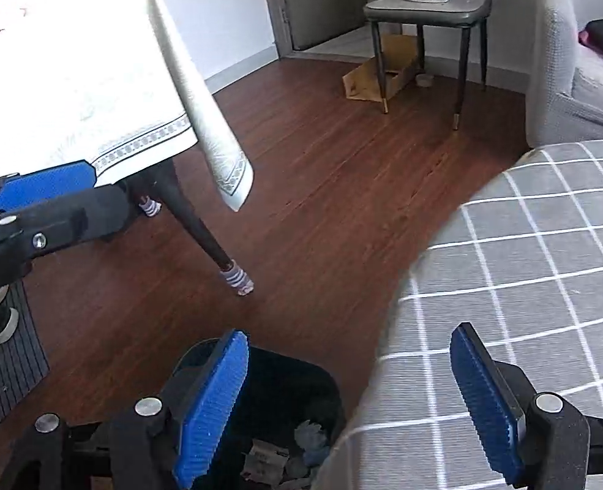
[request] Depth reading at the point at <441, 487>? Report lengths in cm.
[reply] 12 centimeters
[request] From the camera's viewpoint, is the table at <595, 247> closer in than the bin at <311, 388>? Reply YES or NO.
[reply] YES
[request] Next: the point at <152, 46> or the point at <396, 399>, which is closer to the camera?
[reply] the point at <396, 399>
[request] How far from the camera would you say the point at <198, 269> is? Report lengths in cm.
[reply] 99 centimeters
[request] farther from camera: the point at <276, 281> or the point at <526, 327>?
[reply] the point at <276, 281>
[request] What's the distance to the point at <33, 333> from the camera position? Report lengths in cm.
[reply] 94 centimeters
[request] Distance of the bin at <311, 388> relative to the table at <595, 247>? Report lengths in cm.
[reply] 40 centimeters
